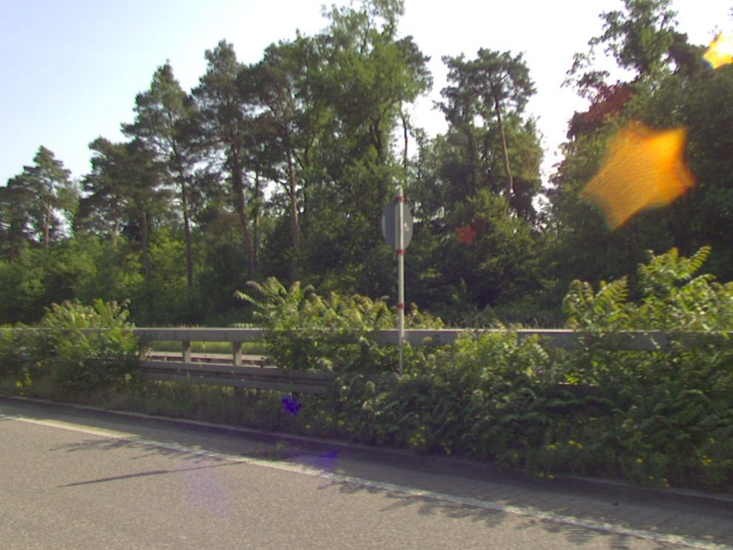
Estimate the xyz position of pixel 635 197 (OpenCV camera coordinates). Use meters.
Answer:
(13.69, -3.80, 38.18)

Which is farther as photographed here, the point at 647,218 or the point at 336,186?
the point at 336,186

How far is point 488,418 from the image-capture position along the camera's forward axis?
738cm

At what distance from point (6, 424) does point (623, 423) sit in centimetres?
887

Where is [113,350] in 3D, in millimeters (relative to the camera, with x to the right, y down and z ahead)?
(-4367, 1268, 12908)

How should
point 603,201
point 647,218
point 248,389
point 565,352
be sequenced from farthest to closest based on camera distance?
1. point 603,201
2. point 647,218
3. point 248,389
4. point 565,352

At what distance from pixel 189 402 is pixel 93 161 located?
59492 mm

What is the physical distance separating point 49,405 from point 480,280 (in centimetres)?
2925

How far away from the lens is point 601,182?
36598 mm

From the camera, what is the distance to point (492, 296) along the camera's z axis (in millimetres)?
40921

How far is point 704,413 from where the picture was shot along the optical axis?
608 centimetres

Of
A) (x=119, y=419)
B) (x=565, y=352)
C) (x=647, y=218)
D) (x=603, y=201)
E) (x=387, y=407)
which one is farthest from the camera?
(x=603, y=201)

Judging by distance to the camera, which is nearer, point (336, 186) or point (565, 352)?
point (565, 352)

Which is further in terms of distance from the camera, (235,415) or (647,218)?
(647,218)

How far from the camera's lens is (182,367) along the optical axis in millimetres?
11620

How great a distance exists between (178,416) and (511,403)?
210 inches

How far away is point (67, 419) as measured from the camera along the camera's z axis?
38.4ft

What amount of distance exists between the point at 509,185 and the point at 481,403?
194 ft

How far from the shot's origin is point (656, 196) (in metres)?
37.7

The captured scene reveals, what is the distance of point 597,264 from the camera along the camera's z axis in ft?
111

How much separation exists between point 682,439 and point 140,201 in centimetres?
5569

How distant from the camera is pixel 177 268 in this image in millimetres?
67866

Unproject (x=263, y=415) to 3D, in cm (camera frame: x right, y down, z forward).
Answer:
(-131, 174, 952)
